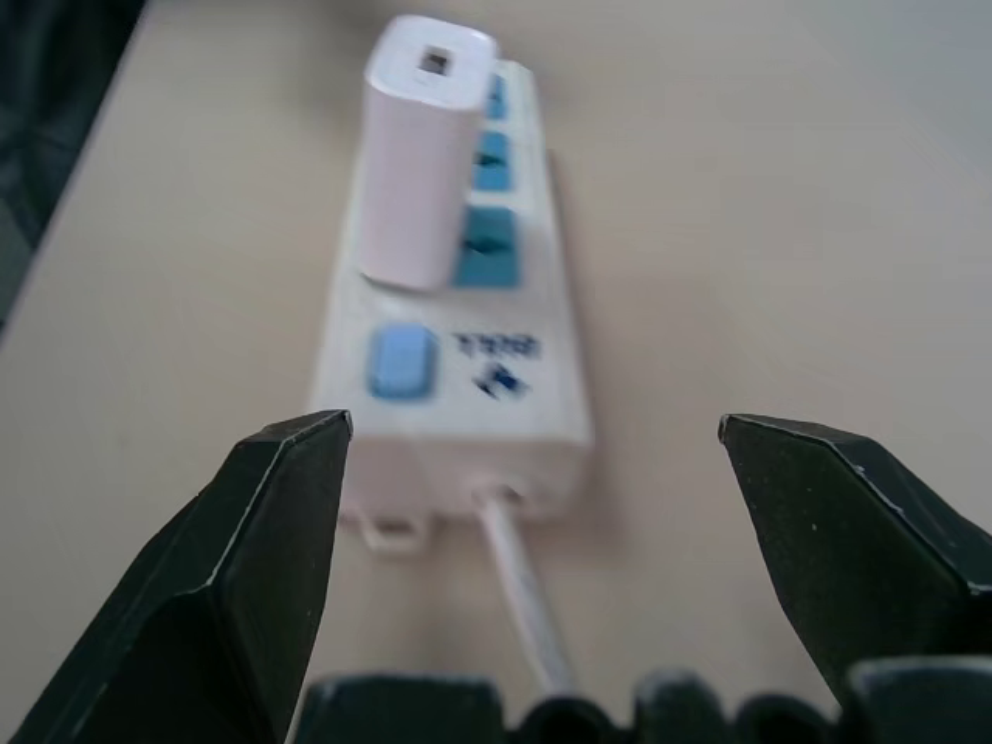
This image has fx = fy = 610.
Can you tell whether the light blue switch at (x=405, y=347) is broader than 3 cm?
A: No
B: Yes
A
Tell me the distance from the camera to the power strip.
A: 13 cm
B: 28 cm
A
